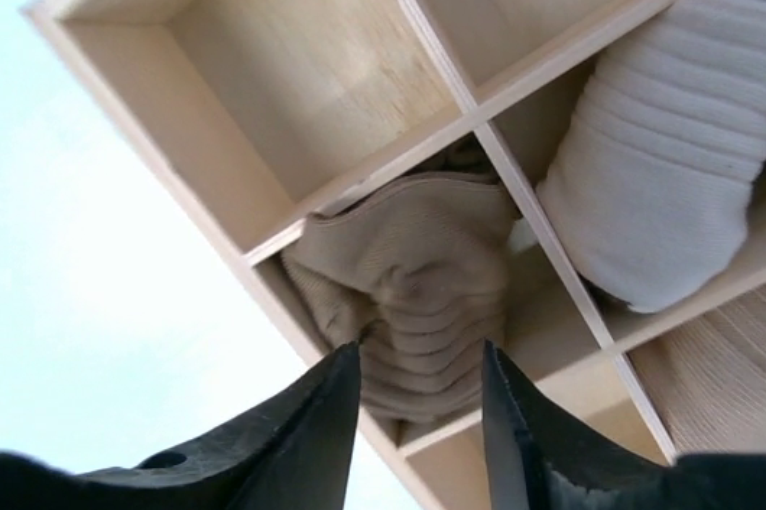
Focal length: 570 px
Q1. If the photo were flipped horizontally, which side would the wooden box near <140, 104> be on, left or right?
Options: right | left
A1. right

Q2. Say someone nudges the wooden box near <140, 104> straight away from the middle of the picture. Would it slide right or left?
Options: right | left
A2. left

